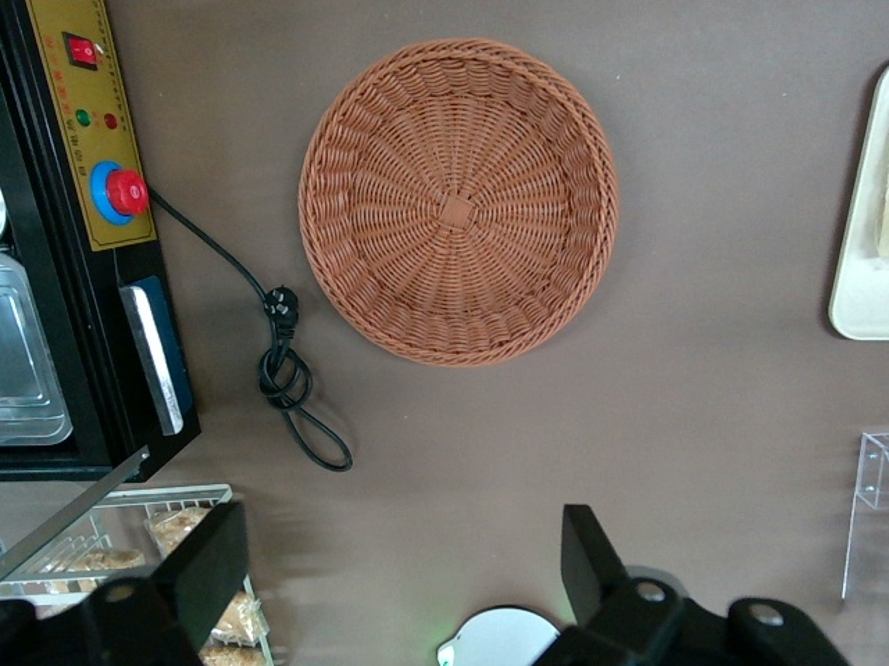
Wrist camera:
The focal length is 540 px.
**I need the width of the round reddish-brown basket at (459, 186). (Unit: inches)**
11.3 in

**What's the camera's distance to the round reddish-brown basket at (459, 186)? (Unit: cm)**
52.1 cm

